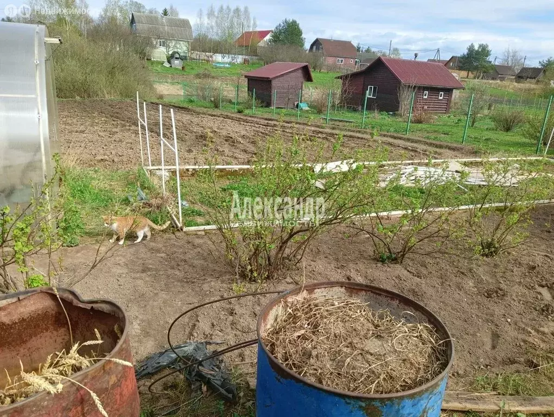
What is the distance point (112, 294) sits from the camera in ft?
13.0

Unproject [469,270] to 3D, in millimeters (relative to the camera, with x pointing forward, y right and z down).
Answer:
(4641, 2197, 702)

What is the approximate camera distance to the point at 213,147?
38.3 feet

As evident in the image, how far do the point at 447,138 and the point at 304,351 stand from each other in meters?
16.4

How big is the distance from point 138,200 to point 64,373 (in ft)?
14.9

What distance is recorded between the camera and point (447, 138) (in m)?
16.5

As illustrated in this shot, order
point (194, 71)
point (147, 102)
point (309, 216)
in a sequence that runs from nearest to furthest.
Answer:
point (309, 216) < point (147, 102) < point (194, 71)

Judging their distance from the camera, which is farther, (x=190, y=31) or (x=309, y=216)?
(x=190, y=31)

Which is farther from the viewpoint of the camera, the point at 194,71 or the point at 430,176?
the point at 194,71

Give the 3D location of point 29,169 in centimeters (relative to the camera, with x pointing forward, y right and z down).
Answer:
(485, -295, -47)

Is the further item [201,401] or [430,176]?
[430,176]

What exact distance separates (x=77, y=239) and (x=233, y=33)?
67297mm

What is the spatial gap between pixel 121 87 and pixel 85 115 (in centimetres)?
780

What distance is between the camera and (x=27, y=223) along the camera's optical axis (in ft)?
8.48

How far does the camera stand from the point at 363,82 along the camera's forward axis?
89.0ft

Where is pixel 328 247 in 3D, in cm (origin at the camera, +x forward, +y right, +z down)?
(515, 65, 49)

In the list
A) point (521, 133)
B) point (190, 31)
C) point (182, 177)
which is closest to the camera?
point (182, 177)

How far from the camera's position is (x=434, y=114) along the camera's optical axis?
2516cm

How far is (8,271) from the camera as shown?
4.33m

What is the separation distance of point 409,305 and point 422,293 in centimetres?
204

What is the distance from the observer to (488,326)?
3701 millimetres

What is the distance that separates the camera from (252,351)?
3.28m

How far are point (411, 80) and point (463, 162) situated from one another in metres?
15.8
